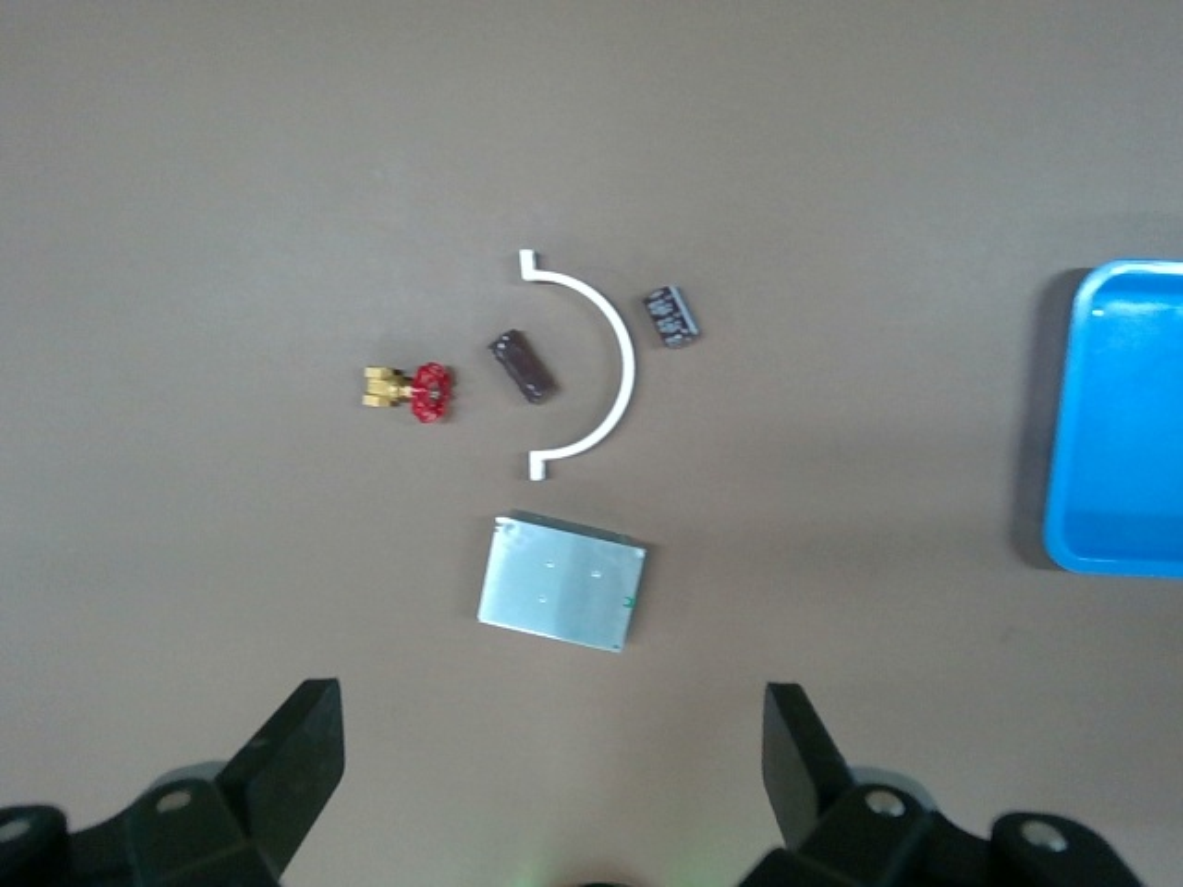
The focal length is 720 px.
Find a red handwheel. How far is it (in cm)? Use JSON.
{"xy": [433, 379], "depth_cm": 61.0}
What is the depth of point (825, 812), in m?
0.11
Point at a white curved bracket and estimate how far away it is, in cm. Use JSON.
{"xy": [531, 272], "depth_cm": 60.3}
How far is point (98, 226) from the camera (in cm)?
63.5
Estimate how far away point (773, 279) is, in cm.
61.9
